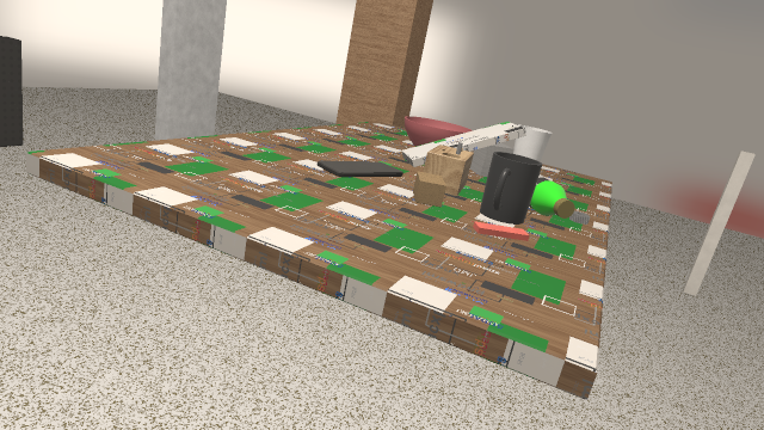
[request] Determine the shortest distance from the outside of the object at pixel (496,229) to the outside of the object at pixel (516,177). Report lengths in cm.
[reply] ~3.6 cm
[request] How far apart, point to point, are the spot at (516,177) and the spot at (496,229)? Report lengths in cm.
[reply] ~10.0 cm
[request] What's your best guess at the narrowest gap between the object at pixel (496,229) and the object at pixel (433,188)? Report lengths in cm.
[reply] ~8.0 cm
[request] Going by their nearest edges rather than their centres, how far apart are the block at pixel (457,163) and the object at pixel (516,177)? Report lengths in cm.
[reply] ~6.0 cm
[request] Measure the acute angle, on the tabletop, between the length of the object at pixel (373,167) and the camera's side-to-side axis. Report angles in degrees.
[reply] ~40°
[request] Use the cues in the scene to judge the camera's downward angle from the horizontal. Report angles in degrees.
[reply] ~17°
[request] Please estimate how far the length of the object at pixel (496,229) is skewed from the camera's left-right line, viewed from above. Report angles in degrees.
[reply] ~5°
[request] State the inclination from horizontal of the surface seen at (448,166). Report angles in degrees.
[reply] ~90°
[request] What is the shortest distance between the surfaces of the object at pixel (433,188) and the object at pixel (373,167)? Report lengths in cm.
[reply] ~8.3 cm
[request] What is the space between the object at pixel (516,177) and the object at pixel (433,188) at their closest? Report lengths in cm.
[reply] ~6.3 cm
